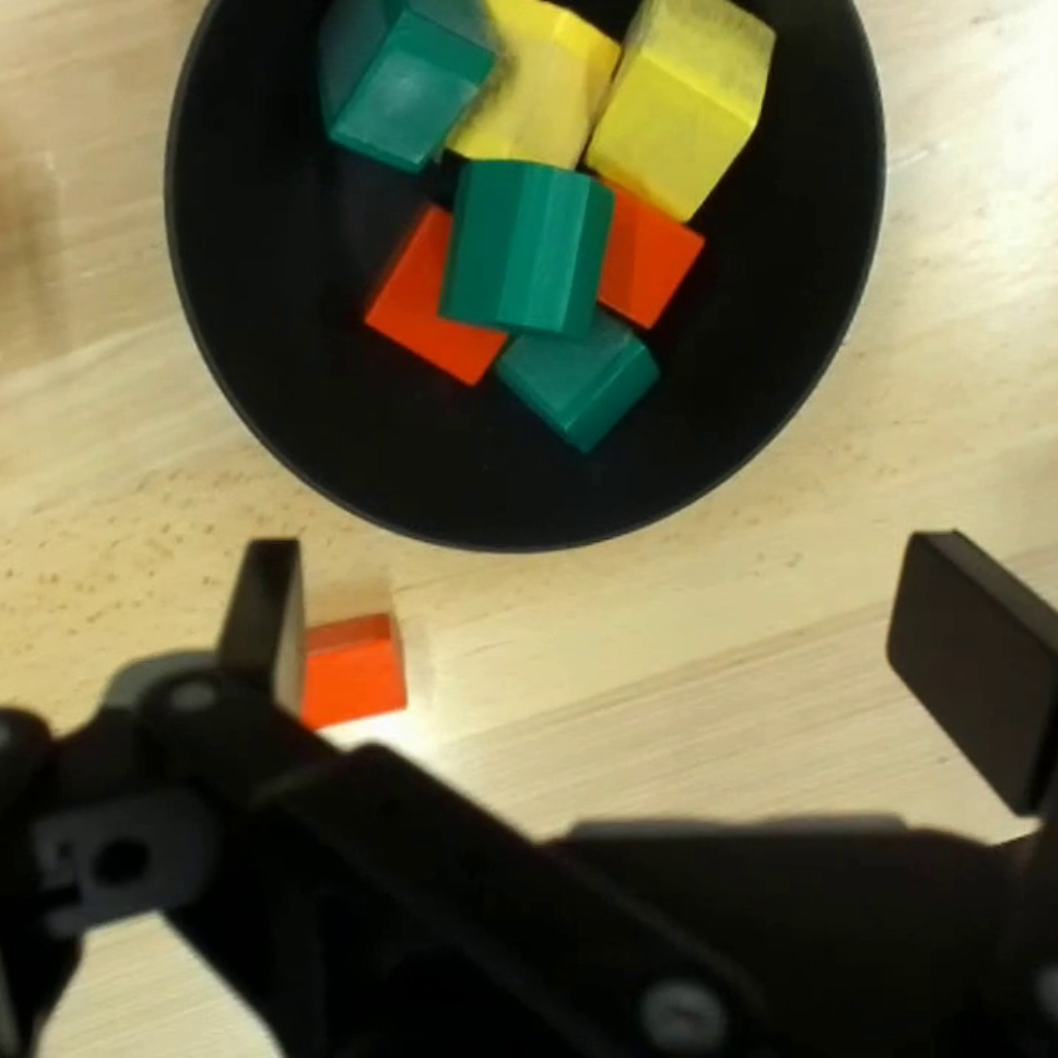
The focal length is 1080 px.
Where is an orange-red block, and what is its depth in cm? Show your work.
Location: (354, 663)
Opposite edges: (337, 623), (357, 718)
Apparent span = sqrt((357 - 337)^2 + (718 - 623)^2) = 97 px
Real span: about 3.1 cm
Distance from the camera = focal length * real span / apparent span = 1080 * 3.1 / 97 = 34.5 cm
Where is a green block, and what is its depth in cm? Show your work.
Location: (531, 207)
Opposite edges: (513, 330), (541, 165)
Apparent span = sqrt((541 - 513)^2 + (330 - 165)^2) = 167 px
Real span: about 3.8 cm
Distance from the camera = focal length * real span / apparent span = 1080 * 3.8 / 167 = 24.6 cm
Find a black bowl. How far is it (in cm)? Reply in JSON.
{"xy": [419, 450], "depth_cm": 30.7}
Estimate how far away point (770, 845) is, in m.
0.093
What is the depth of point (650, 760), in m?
0.393
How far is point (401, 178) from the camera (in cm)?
30.6
